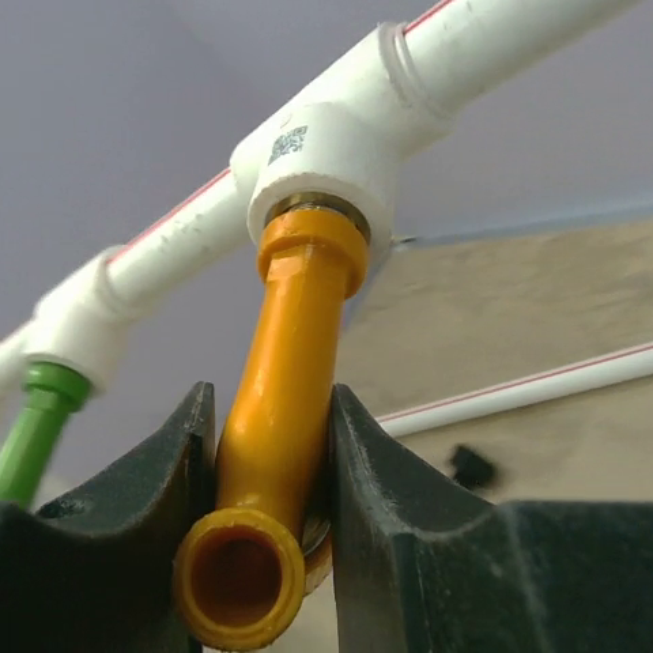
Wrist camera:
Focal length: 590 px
Ignoring left-right and up-down, how far ahead of the fingers along the gripper's pointing direction is the tee at (332, 143)? Answer in millimetres. A rough figure will do. Format: JSON -> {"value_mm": 43}
Check whether the orange bent plastic faucet at (280, 410) sits less than 22 mm away from the jaw tips. Format: JSON -> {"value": false}
What is the lateral distance, with direction, from the gripper tips to the tee at (332, 143)? Answer in millimetres. A rough figure will do. Format: JSON Use signs: + is right. -> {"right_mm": 14}
